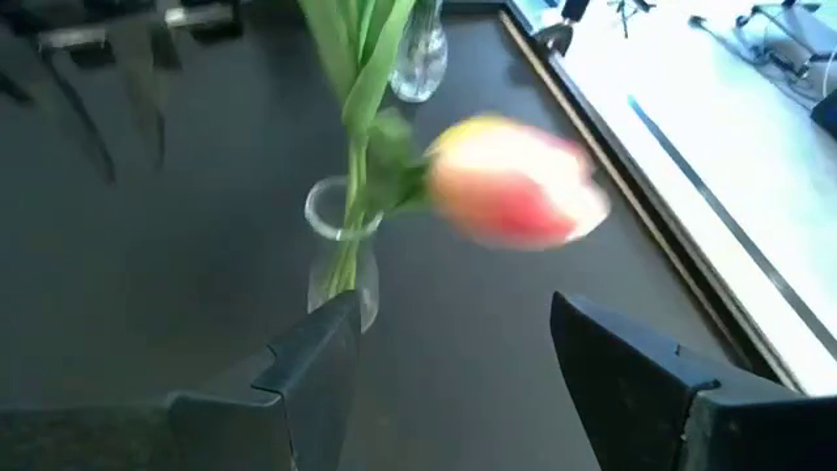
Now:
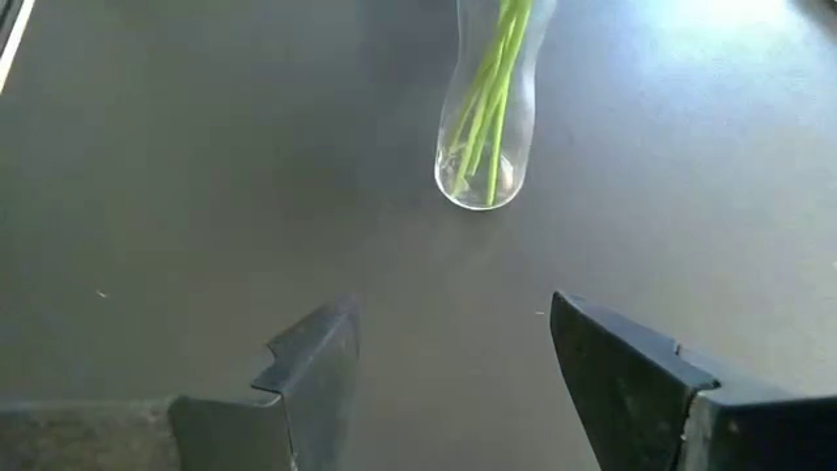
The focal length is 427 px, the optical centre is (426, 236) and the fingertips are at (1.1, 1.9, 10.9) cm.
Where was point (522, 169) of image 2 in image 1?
[376, 303]
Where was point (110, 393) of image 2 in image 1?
out of view
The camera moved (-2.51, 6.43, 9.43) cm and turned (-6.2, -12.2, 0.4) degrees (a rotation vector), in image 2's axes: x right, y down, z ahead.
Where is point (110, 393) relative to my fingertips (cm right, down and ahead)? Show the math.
In image 1: out of view, so can't triangulate
Estimated depth ≈ 22.7 cm
Right of the camera ≈ -17.1 cm
Down from the camera ≈ 8.4 cm
Offset = (right, down, depth) − fingertips = (-17.1, 8.4, 22.7) − (1.1, 1.9, 10.9) = (-18.2, 6.5, 11.8) cm
Between the fingers? no
